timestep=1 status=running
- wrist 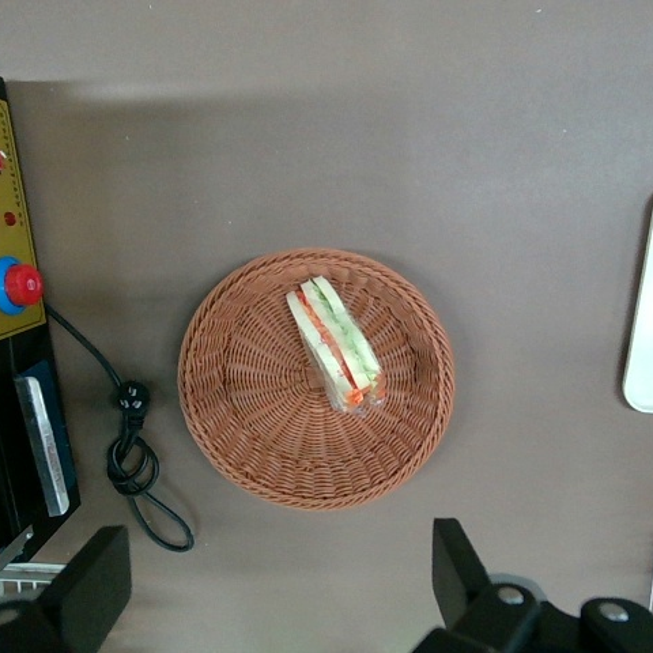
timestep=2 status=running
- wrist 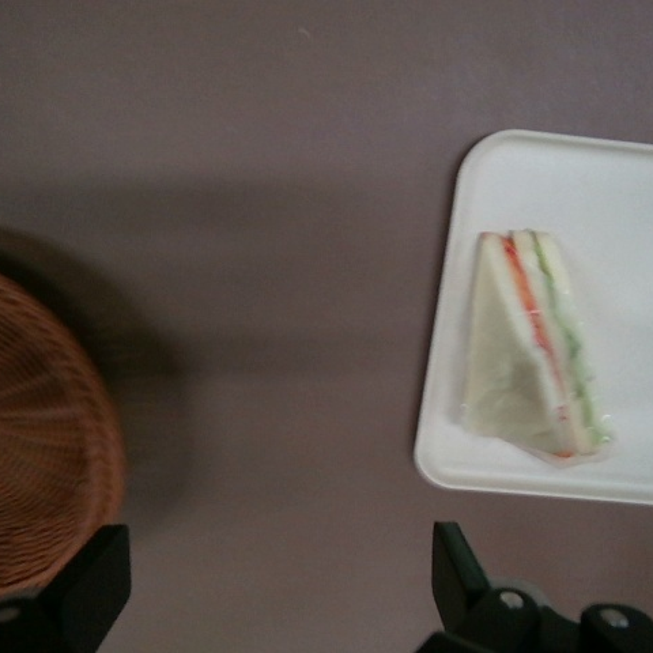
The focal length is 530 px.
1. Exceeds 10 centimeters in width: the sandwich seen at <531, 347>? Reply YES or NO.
NO.
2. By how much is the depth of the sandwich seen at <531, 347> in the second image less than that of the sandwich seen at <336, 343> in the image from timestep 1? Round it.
15 centimeters.
